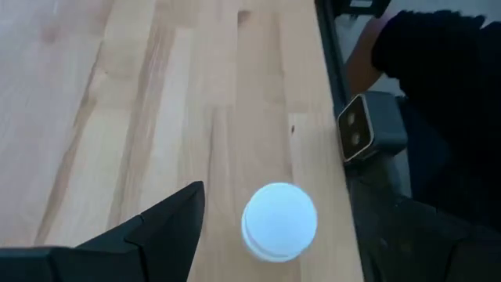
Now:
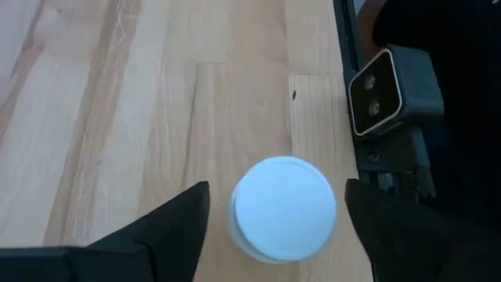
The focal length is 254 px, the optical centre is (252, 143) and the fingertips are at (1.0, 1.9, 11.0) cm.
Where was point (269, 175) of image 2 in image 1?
[267, 196]
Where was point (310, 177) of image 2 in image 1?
[297, 196]
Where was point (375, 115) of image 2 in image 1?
[356, 145]
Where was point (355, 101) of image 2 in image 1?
[342, 133]
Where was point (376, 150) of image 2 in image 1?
[361, 172]
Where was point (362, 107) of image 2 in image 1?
[347, 138]
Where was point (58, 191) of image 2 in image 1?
[110, 215]
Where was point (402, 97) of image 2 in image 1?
[373, 131]
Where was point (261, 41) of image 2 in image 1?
[264, 86]
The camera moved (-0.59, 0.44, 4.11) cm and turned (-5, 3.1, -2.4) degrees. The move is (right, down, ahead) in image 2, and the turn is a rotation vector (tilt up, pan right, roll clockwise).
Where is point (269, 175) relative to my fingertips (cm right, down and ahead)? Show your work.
Match in image 1: (267, 196)
Lens distortion: small
Without the rotation = (267, 196) rotated by (5, -3.1, 2.4) degrees = (251, 173)
Parallax in x = 251 - 269 = -18 px
Pixels from centre = 251 - 252 = -1 px
Depth = (focal length * move right - pixels from centre * move ahead) / parallax = (254 * (-0.59) - (-1) * 4.11) / (-18) = (-149.86 - (-4.11)) / (-18) = -145.75 / (-18) = 8.1 cm
Right of the camera = (x - centre x) * depth / focal length = (269 - 252) * 8.1 / 254 = 0.5 cm
Down from the camera = (y - centre y) * depth / focal length = (175 - 143) * 8.1 / 254 = 1.0 cm
Offset = (right, down, depth) - fingertips = (0.5, 1.0, 8.1) - (1.0, 1.9, 11.0) = (-0.5, -0.9, -2.9) cm
Would closing now pinch that exact spot? no
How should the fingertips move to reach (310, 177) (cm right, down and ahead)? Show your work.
Match in image 1: (297, 196)
Lens distortion: small
Without the rotation = (297, 196) rotated by (5, -3.1, 2.4) degrees = (281, 174)
Parallax in x = 281 - 310 = -29 px
Pixels from centre = 281 - 252 = 29 px
Depth = (focal length * move right - pixels from centre * move ahead) / parallax = (254 * (-0.59) - 29 * 4.11) / (-29) = (-149.86 - 119.19) / (-29) = -269.05 / (-29) = 9.3 cm
Right of the camera = (x - centre x) * depth / focal length = (310 - 252) * 9.3 / 254 = 2.1 cm
Down from the camera = (y - centre y) * depth / focal length = (177 - 143) * 9.3 / 254 = 1.2 cm
Offset = (right, down, depth) - fingertips = (2.1, 1.2, 9.3) - (1.0, 1.9, 11.0) = (1.1, -0.7, -1.7) cm
Would closing now pinch that exact spot? maybe
